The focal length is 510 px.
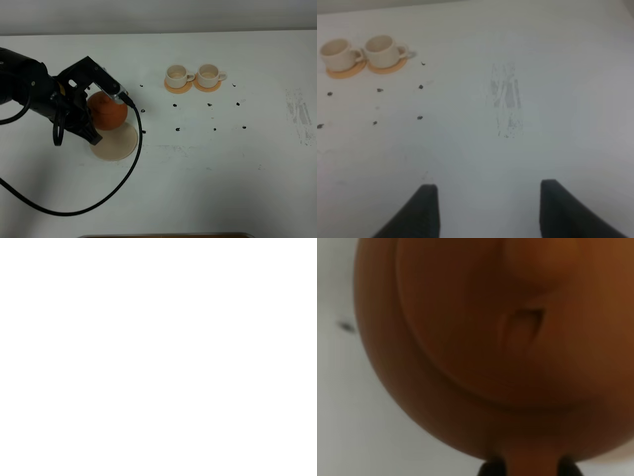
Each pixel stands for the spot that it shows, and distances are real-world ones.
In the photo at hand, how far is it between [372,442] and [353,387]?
0.092 ft

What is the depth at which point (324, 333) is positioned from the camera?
0.842ft

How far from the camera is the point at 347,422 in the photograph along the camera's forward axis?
0.26 metres

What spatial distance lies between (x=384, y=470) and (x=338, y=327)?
0.240 ft

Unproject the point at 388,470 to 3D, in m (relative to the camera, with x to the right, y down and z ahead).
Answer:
(-0.042, 0.055, 0.253)

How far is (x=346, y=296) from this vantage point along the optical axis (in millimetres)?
253

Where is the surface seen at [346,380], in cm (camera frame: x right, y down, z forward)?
(-6.2, 1.1, 25.5)

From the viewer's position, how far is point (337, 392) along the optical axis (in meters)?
0.26

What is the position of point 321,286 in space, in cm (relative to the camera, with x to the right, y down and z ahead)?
(-7.4, -3.4, 25.6)

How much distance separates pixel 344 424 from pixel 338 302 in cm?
5.9

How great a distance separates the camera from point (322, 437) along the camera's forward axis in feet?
0.85

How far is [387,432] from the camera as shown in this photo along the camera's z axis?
0.827 feet

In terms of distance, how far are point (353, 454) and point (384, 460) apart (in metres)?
0.02

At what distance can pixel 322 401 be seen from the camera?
0.26 metres

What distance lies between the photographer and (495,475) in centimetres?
11.0

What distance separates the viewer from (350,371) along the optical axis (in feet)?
0.84
